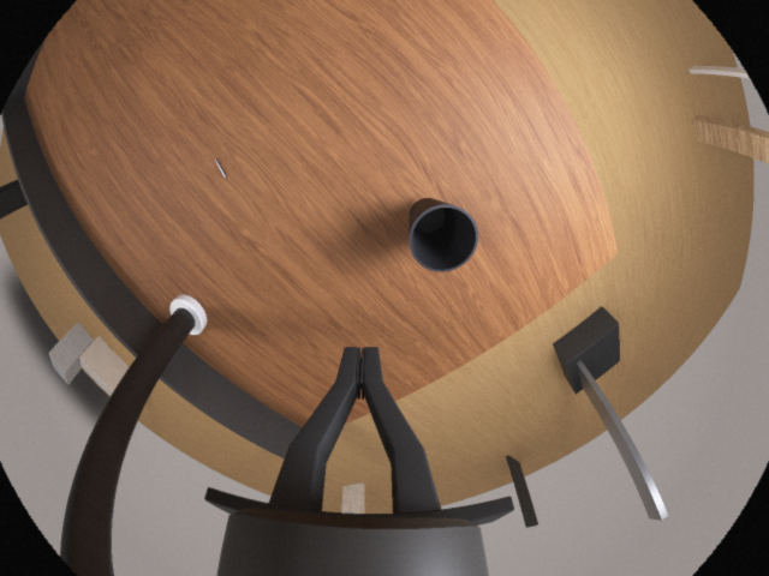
(1) Where does the cup sit, left or right, with respect to the gripper?
Solution: right
(2) Lateral offset, tool tip to the spot at pixel (238, 279)? Measure in cm.
Solution: 23.6 left
(3) Need the left-right offset of the spot at pixel (135, 372) wrt the fingertips. Measure in cm.
Solution: 35.6 left
(4) Which side would I find the spot at pixel (279, 168) on relative to my fingers, left or right?
Solution: left
(5) What's the vertical misalignment between the gripper heading and the spot at pixel (279, 168), seen in the wrist cam? Measure in cm.
Solution: 8.7 up
(6) How far forward must the end effector still travel before its fingertips come level with the cup? Measure in cm.
Solution: 23.9
